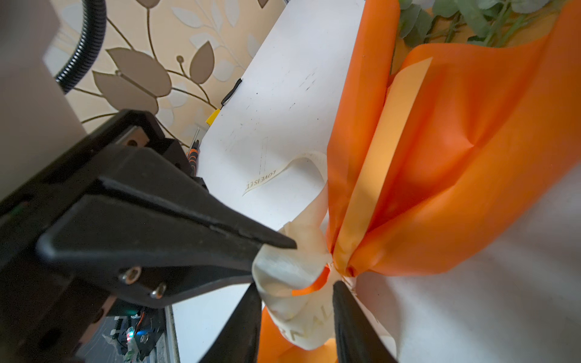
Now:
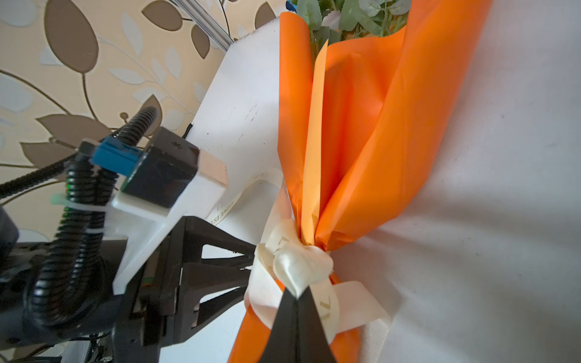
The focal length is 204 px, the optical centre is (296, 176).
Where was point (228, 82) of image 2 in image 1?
[285, 40]
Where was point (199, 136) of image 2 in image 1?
[248, 94]
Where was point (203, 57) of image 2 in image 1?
[262, 6]
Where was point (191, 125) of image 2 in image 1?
[240, 80]
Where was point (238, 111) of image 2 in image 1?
[293, 76]
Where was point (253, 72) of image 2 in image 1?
[316, 34]
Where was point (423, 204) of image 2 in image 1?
[503, 238]
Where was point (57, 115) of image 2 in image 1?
[123, 49]
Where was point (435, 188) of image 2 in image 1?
[525, 224]
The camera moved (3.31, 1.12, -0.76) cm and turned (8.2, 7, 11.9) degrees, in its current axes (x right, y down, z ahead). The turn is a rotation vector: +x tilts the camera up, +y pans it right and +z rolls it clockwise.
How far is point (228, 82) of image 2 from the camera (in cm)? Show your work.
Same point in image 1: (285, 40)
Lens distortion: small, but non-square pixels can throw off triangulation
Depth by eye ≈ 53.5 cm
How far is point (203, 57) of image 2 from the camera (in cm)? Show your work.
Same point in image 1: (262, 6)
Lens distortion: small, but non-square pixels can throw off triangulation
Depth by eye ≈ 66.5 cm
